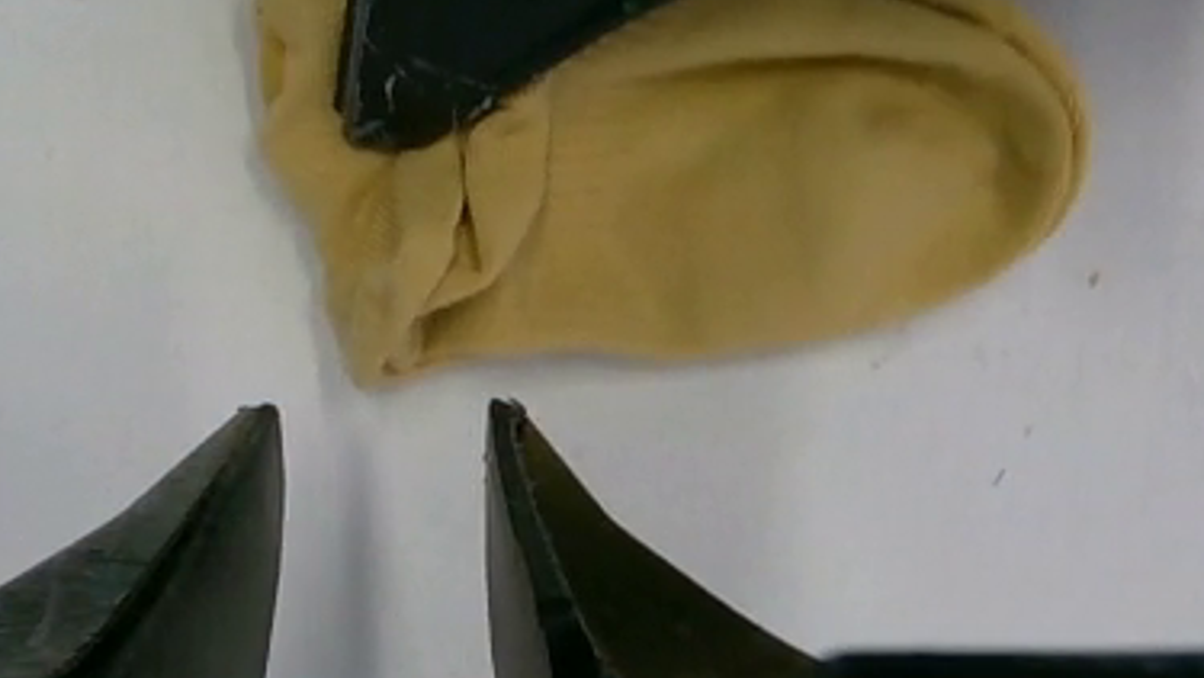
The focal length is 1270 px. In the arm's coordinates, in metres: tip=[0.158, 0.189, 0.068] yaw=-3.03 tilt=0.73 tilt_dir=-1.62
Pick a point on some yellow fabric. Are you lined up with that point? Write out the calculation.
Yellow fabric: at (807, 152)
Where the gripper would land if lowered vertically: (349, 350)
Gap right in the image ≈ 0.075 m
Gap up in the image ≈ 0.031 m
Image right, in the arm's axes = (cos(yaw), sin(yaw)) = (cos(-3.03), sin(-3.03)) = (-0.994, -0.111)
Image up, in the arm's axes = (-sin(yaw), cos(yaw)) = (0.111, -0.994)
Move = gap right × image right + gap up × image up = 0.075 × (-0.994, -0.111) + 0.031 × (0.111, -0.994) = (-0.071, -0.039) m
Goal = tip + move = (0.158, 0.189) + (-0.071, -0.039) = (0.087, 0.150) m
Length of the move = √((-0.071)² + (-0.039)²) = 0.081 m
Lined up (within 0.02 m)? 0.081 ≥ 0.02, so no
